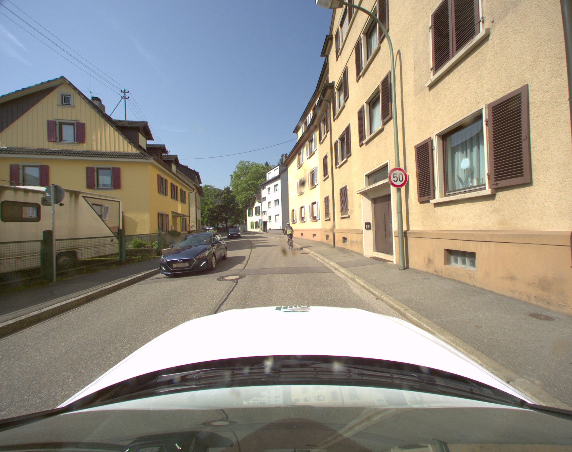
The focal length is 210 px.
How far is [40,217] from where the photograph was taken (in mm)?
7317

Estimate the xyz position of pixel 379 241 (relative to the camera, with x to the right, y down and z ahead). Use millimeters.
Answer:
(3621, 674, 8706)

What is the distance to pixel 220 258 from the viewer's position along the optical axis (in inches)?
381

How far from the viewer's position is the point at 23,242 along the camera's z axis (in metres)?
5.95

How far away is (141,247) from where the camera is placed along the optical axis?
13.0 m

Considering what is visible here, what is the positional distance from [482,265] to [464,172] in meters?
2.15

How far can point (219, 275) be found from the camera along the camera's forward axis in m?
7.03

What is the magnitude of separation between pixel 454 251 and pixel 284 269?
487 centimetres

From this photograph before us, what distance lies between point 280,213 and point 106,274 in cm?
3206

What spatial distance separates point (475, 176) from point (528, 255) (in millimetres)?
1952

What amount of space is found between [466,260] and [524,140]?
7.85 ft

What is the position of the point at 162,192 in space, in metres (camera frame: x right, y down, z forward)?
(-9.65, -2.39, 16.15)

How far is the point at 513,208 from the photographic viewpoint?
141 inches

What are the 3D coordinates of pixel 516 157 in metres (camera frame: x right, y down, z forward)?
(3.67, -1.07, 3.46)

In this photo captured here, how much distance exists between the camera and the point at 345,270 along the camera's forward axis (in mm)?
6862

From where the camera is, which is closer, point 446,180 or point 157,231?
point 446,180

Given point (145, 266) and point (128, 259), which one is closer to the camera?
point (145, 266)

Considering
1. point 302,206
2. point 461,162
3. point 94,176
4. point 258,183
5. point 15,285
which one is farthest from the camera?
point 258,183

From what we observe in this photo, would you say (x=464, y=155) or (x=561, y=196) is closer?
(x=561, y=196)

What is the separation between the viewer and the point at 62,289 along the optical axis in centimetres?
588

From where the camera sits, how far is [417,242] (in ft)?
19.1

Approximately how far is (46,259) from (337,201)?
40.2ft

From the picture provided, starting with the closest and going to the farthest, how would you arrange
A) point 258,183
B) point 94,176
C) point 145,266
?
point 145,266 → point 94,176 → point 258,183
